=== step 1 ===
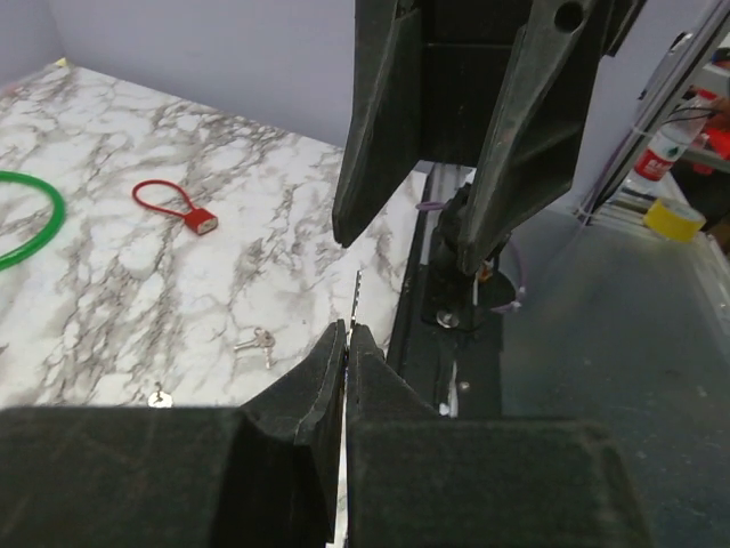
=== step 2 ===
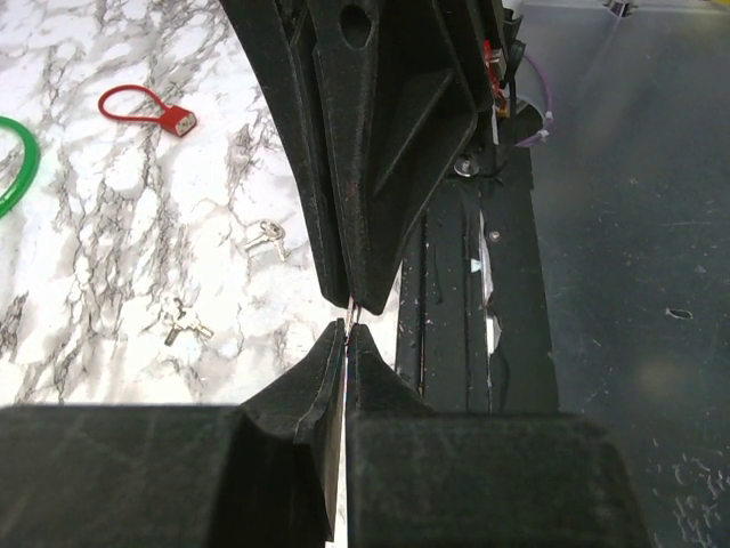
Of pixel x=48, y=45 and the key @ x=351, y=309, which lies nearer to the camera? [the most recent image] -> The key @ x=351, y=309 is in front.
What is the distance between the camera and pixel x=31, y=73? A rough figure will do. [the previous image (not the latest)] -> The depth is 0.79 m.
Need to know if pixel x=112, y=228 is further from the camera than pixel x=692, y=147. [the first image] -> No.
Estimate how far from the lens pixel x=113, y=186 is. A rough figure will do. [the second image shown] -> I'd estimate 0.51 m.
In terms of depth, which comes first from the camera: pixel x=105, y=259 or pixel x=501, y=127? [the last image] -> Looks like pixel x=105, y=259.
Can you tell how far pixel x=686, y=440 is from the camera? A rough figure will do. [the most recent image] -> About 0.39 m from the camera.
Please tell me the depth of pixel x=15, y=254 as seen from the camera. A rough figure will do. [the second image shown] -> The depth is 0.47 m.
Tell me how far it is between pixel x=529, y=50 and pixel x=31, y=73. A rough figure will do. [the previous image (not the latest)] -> 0.96 m or so.
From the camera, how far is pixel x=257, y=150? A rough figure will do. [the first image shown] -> 0.77 m or so.
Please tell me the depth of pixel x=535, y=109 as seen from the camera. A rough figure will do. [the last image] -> Roughly 0.59 m.
